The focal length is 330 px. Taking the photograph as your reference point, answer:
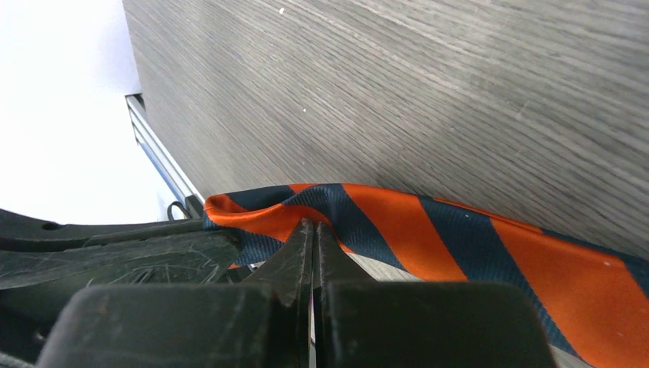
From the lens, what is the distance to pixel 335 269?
88 millimetres

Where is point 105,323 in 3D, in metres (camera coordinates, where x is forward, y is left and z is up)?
(0.031, 0.020, -0.013)

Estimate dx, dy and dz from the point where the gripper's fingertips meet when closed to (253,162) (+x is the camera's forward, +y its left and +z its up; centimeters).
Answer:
(7.8, 4.3, 3.6)

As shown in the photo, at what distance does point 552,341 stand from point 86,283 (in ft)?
0.535

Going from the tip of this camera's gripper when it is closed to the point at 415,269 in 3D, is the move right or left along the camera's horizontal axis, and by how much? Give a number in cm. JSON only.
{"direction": "right", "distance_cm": 3.7}

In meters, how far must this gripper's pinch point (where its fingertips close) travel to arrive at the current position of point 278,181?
0.068

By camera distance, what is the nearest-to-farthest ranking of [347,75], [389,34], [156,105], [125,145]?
[389,34], [347,75], [156,105], [125,145]

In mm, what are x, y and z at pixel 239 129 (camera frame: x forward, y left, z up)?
(226, 55, 40)

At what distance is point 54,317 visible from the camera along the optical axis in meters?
0.132

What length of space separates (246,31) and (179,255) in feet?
0.396

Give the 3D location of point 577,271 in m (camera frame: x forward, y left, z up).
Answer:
(0.084, -0.066, -0.022)

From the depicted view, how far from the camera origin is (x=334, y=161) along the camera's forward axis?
158 millimetres

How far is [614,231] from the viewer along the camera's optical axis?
0.082 m

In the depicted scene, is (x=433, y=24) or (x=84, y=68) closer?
(x=433, y=24)

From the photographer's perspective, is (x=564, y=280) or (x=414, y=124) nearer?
(x=564, y=280)

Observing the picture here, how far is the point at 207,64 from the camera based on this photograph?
22.8 cm

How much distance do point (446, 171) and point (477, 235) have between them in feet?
0.079

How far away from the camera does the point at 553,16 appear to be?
76mm

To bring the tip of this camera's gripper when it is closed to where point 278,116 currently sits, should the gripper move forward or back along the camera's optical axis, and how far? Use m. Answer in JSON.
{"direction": "forward", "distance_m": 0.033}

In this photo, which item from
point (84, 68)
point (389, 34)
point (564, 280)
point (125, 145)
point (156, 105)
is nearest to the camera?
point (564, 280)

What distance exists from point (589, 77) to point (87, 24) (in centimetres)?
49.2

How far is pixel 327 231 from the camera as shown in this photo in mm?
126

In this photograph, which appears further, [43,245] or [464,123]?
[43,245]

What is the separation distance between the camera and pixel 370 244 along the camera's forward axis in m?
0.128

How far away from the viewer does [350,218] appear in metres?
0.131

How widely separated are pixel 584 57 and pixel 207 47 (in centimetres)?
20.9

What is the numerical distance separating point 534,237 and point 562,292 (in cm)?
1.6
